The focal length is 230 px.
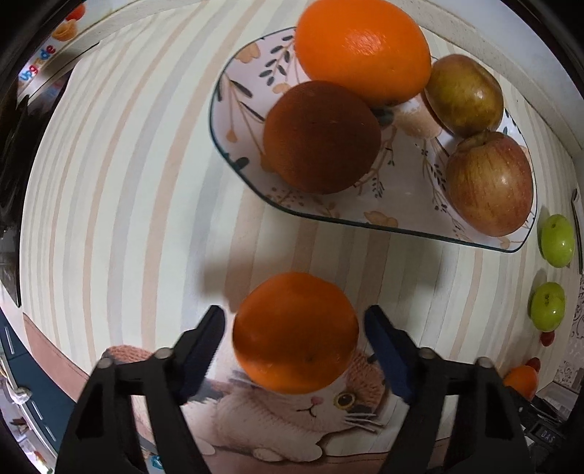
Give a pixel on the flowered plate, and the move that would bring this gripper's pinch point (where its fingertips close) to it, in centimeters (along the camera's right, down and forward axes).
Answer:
(237, 120), offset (-3.2, -10.9, -1.6)

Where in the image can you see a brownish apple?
(464, 95)

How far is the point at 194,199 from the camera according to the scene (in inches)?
5.28

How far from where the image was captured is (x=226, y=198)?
134 millimetres

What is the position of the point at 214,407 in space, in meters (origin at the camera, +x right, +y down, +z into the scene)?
(-0.061, 0.124, 0.133)

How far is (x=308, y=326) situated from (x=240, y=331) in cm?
3.1

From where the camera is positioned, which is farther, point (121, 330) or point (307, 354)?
point (121, 330)

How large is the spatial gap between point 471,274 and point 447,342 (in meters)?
0.057

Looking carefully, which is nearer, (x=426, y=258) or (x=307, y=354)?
(x=307, y=354)

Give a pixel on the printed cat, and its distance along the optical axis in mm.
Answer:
(321, 405), 133 mm

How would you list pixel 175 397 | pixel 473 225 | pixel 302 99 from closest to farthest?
1. pixel 175 397
2. pixel 302 99
3. pixel 473 225

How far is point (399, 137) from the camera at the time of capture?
128 mm

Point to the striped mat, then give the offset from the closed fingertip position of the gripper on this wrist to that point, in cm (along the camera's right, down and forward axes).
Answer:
(128, 182), offset (-12.7, -8.5, 0.3)

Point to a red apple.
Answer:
(489, 182)

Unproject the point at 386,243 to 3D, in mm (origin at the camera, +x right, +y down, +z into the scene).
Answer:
(60, -3, 135)

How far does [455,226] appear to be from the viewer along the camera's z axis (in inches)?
4.56

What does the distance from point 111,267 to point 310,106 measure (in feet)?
0.579

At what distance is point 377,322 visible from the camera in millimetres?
96

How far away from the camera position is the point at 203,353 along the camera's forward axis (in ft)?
0.264

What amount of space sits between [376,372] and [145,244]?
0.615 feet

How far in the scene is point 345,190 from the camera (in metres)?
0.122

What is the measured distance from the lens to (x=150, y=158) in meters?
0.134
